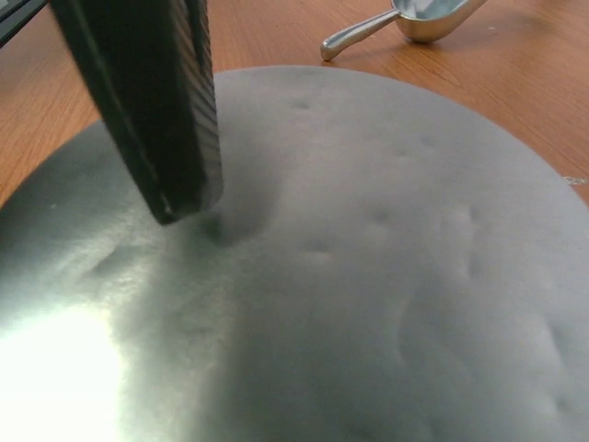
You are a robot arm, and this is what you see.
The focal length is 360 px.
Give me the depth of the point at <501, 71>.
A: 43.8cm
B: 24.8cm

B

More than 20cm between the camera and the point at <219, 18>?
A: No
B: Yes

B

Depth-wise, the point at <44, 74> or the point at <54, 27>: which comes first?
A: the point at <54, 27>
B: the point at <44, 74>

B

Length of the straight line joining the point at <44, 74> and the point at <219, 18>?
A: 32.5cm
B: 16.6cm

B

